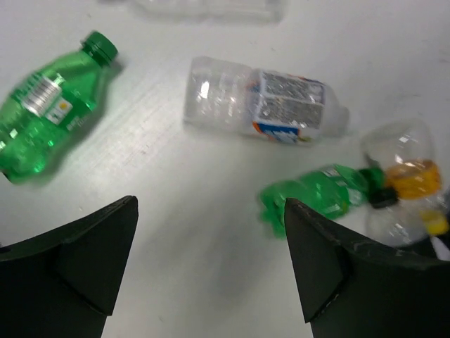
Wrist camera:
> in camera coordinates (x right, y down, z forward), what is the position of the green bottle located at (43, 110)? use centimetres.
(-15.1, -5.2, 23.4)
> What would the camera-frame (x right, y down, z forward) coordinates of the orange label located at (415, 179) be, in centimetres, if you shifted the origin to the gripper's fingertips?
(23.1, -0.8, 16.5)
